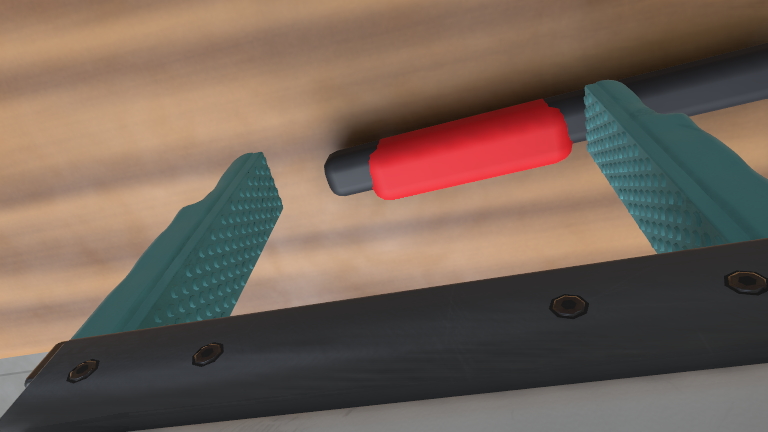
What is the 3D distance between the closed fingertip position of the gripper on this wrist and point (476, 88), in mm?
44

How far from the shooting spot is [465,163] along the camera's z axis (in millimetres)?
200

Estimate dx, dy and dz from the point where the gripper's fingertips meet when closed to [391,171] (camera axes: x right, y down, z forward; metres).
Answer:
(-0.010, 0.005, 0.020)

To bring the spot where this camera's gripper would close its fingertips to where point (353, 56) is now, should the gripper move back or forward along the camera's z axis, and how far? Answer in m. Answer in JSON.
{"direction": "forward", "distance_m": 0.023}

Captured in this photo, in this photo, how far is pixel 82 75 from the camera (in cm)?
22.1

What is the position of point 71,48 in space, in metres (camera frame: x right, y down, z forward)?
(-0.128, -0.069, 0.216)

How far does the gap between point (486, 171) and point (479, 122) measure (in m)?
0.019

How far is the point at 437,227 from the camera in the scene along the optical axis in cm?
23.9

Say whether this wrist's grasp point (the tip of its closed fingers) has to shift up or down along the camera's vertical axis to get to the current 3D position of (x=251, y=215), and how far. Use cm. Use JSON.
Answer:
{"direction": "down", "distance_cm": 2.2}

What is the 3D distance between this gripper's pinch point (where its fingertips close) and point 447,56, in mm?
46

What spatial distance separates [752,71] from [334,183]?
153 millimetres

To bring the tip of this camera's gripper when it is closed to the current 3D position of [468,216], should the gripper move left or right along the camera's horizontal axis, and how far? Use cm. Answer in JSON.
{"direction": "right", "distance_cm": 2.5}

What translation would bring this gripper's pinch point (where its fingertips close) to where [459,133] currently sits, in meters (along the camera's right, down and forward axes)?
(0.015, -0.009, 0.014)

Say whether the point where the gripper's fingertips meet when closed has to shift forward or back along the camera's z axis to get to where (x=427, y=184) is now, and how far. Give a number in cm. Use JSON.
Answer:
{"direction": "forward", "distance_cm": 2.2}

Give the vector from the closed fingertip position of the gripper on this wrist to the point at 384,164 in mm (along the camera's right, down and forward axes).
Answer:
(-13, 3, 20)

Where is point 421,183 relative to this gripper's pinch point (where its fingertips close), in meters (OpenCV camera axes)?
(0.002, 0.010, 0.022)

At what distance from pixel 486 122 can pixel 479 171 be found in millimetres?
19

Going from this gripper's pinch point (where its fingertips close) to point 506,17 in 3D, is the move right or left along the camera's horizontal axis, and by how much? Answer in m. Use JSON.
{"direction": "right", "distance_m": 0.032}

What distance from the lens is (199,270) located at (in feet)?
0.435

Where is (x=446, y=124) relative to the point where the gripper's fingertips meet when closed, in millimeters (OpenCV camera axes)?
(11, -13, 22)
